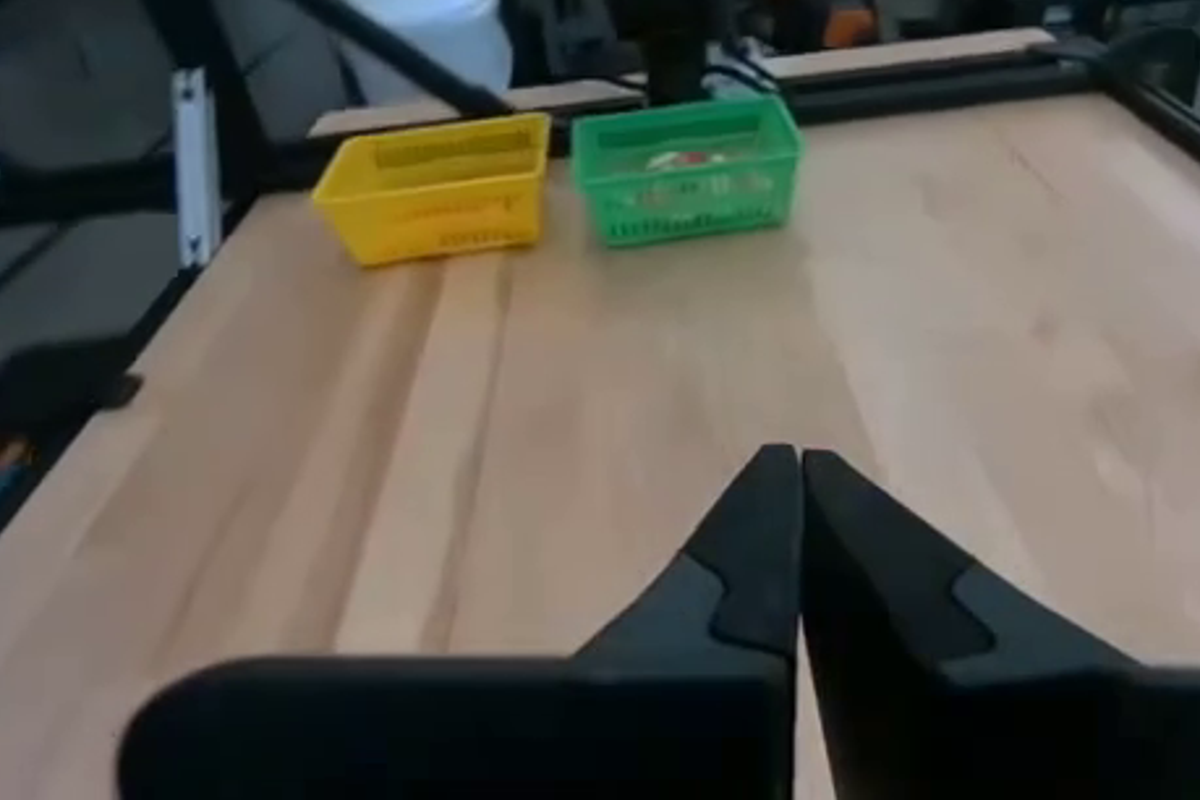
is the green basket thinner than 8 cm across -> no
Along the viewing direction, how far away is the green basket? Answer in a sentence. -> In camera coordinates, the green basket has a depth of 53.8 cm.
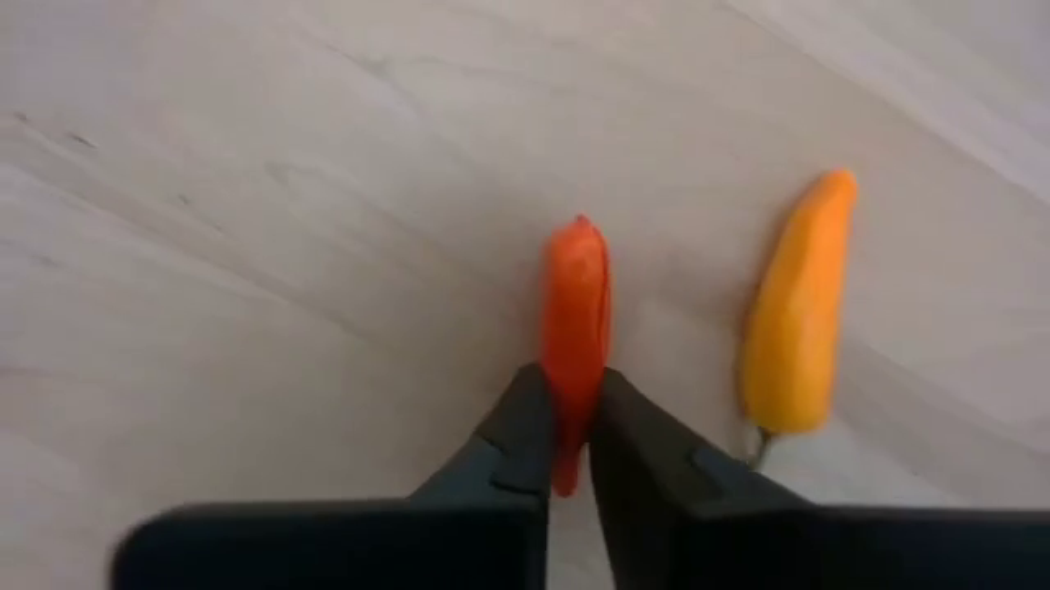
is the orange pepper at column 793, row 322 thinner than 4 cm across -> yes
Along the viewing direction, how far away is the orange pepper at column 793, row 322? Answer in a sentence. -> In camera coordinates, the orange pepper at column 793, row 322 has a depth of 9.6 cm.
